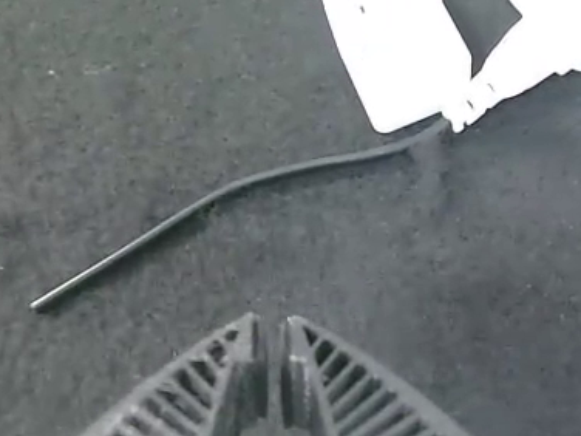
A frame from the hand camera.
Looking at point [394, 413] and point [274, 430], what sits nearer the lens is point [394, 413].
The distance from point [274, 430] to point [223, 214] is 0.062m.
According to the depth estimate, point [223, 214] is 0.200m from the camera.
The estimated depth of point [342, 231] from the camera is 0.190m.
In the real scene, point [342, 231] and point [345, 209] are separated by 0.007m, point to point.
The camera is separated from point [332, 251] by 0.188m.
